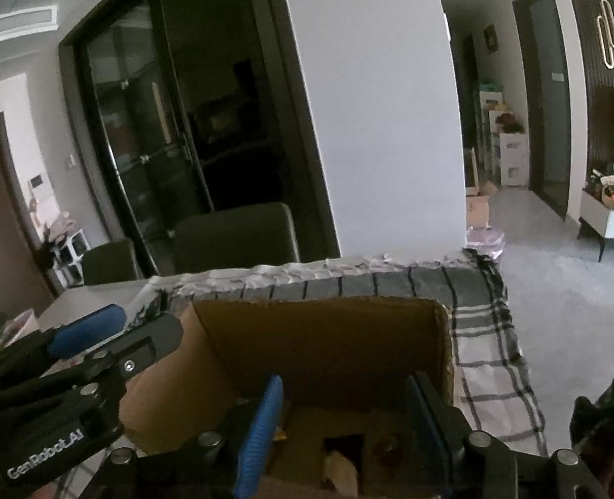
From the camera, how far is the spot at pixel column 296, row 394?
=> About 11.9 inches from the camera.
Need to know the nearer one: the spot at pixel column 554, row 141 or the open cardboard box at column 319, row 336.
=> That's the open cardboard box at column 319, row 336.
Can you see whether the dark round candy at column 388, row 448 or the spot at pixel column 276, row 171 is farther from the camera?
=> The farther one is the spot at pixel column 276, row 171.
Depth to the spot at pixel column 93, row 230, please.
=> About 73.6 inches from the camera.
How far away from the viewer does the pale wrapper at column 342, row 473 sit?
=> It's about 8.7 inches away.
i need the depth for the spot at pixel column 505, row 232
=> Roughly 78.1 inches from the viewpoint.
